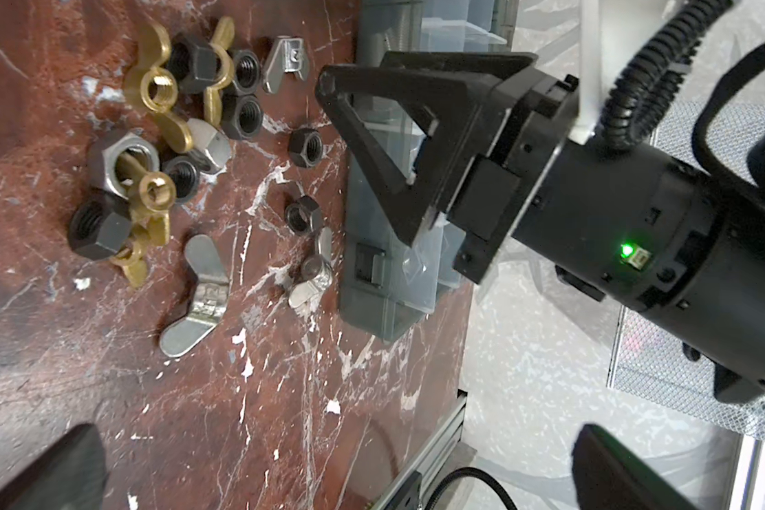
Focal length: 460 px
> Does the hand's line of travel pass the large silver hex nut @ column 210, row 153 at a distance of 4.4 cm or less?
no
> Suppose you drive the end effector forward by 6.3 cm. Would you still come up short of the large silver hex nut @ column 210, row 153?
yes
